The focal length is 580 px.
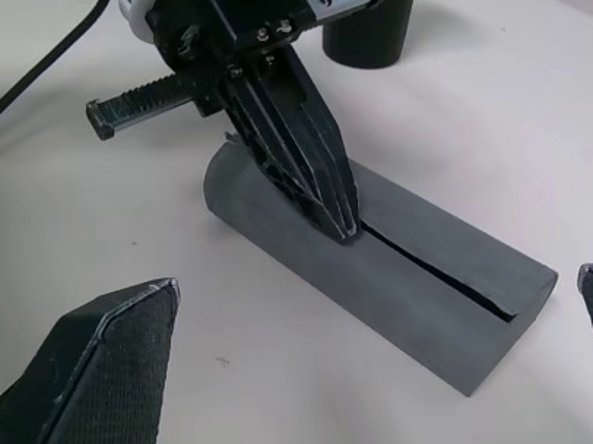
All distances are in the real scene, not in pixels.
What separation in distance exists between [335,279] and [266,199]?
0.048 metres

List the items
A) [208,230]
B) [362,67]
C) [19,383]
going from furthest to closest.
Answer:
[362,67] → [208,230] → [19,383]

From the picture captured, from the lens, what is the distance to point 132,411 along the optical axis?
0.079m

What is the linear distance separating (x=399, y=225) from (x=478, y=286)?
46mm

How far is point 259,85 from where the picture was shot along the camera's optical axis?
0.237m

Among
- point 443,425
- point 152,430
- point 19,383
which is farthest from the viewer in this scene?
point 443,425

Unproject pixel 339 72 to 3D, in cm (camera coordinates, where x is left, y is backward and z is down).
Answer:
(-3.1, -41.5, -10.5)

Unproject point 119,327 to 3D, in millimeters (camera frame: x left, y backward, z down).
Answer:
(23, -76, 14)

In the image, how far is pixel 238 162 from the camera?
269mm

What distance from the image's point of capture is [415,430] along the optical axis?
0.207m

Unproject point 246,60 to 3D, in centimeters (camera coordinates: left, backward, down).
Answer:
(2.0, -23.4, -6.3)

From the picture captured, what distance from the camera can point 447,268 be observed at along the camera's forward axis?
23.3cm

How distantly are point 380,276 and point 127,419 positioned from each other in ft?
0.541

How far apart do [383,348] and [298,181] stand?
7.7cm

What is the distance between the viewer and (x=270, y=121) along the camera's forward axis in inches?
9.40

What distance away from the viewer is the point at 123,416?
0.249 ft

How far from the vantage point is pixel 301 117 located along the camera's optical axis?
0.243 m

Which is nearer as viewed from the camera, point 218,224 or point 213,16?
point 213,16

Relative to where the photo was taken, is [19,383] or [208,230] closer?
[19,383]

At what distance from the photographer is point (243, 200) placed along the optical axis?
268 mm

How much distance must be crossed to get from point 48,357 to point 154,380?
0.079 feet

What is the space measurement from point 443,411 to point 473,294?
0.154ft
